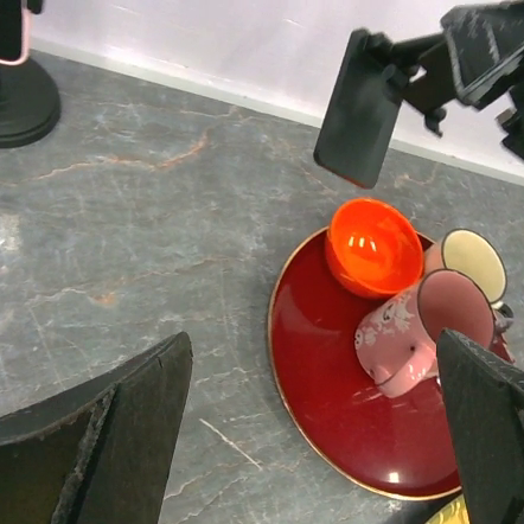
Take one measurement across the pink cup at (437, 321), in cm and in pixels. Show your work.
True size ≈ 13.9 cm
Edge pixels: (361, 364), (485, 295)
Apparent size = √((485 − 361)² + (364 − 295)²) = 142 px
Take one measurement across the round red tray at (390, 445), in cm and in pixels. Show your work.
True size ≈ 25.5 cm
Edge pixels: (280, 277), (430, 498)
Apparent size = √((430 − 280)² + (498 − 277)²) = 267 px
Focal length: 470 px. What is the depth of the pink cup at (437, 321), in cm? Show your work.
Depth = focal length × true size ÷ apparent size = 470 × 13.9 ÷ 142 = 46.0 cm
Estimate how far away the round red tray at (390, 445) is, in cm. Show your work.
Depth = focal length × true size ÷ apparent size = 470 × 25.5 ÷ 267 = 44.9 cm
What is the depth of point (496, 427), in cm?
10.2
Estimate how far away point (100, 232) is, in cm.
42.6
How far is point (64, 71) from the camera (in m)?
0.476
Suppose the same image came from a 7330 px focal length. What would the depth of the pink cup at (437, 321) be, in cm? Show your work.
Depth = focal length × true size ÷ apparent size = 7330 × 13.9 ÷ 142 = 717.5 cm
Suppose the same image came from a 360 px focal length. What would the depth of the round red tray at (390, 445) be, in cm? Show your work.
Depth = focal length × true size ÷ apparent size = 360 × 25.5 ÷ 267 = 34.4 cm
